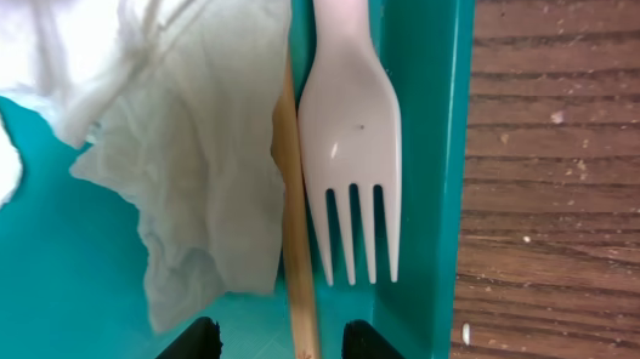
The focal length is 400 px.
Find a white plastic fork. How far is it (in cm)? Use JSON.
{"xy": [350, 161], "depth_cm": 9.4}
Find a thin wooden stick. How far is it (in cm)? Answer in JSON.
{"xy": [298, 271], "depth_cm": 10.3}
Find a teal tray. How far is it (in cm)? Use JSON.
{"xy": [41, 319], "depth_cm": 11.3}
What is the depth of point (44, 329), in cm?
11.4
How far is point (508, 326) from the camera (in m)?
0.12
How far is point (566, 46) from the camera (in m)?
0.10
